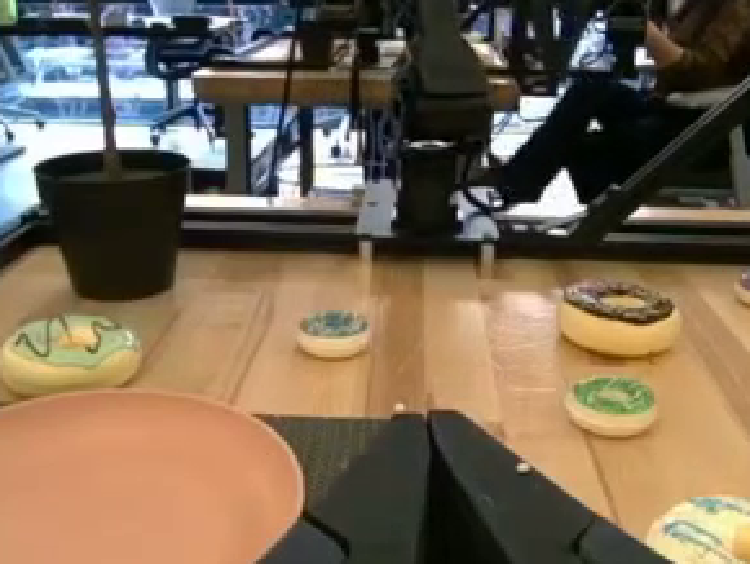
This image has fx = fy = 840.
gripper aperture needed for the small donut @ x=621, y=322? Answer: ~7.7 cm.
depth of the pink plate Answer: ~39.2 cm.
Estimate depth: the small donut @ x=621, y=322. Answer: ~54.6 cm.
